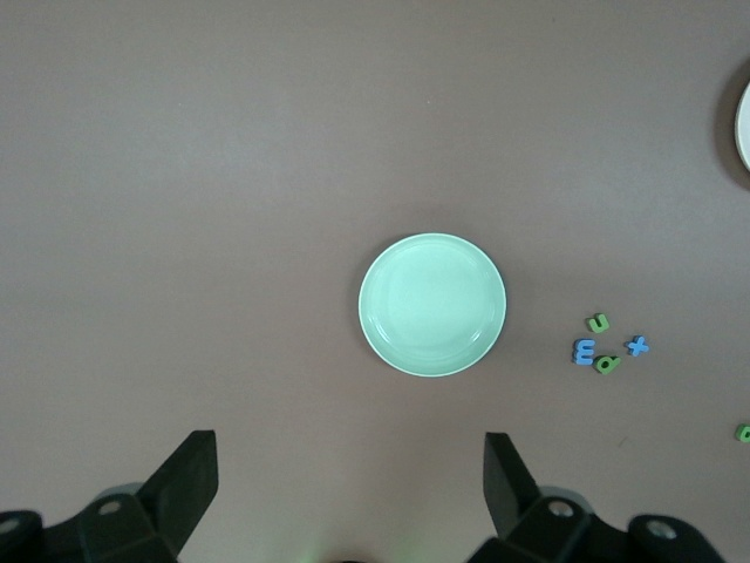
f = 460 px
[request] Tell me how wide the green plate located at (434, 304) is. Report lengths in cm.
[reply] Approx. 20.1 cm
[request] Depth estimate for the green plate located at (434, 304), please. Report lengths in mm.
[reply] Approx. 641 mm
